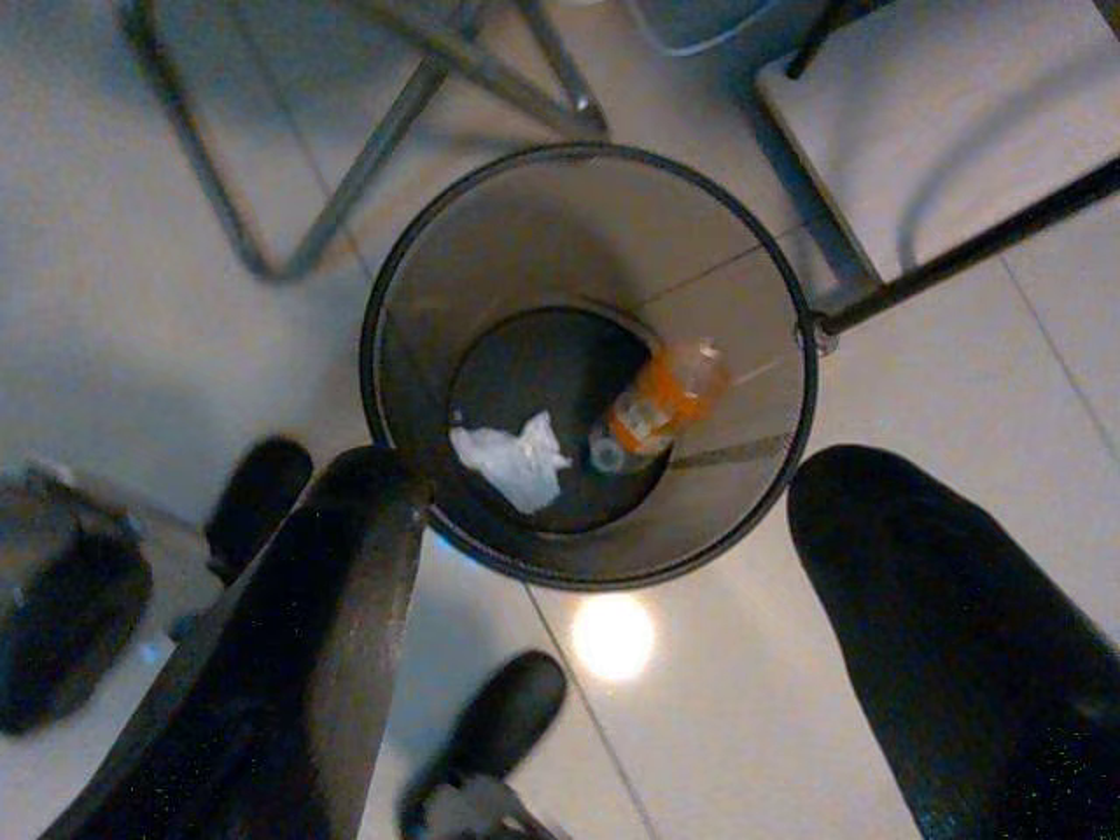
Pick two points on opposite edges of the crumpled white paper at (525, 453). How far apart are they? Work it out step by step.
Real size: about 7.1 cm
Edges: (482, 475), (557, 438)
Size in pixels = sqrt((557 - 482)^2 + (475 - 438)^2) = 84 px
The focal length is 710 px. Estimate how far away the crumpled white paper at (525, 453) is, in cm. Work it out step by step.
Distance = focal length * real size / size in pixels = 710 * 7.1 / 84 = 60.0 cm
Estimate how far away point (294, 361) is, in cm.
61.0
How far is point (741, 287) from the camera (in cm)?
46.7
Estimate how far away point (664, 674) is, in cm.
61.4
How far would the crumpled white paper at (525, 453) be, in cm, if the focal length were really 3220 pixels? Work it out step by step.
Distance = focal length * real size / size in pixels = 3220 * 7.1 / 84 = 272.2 cm
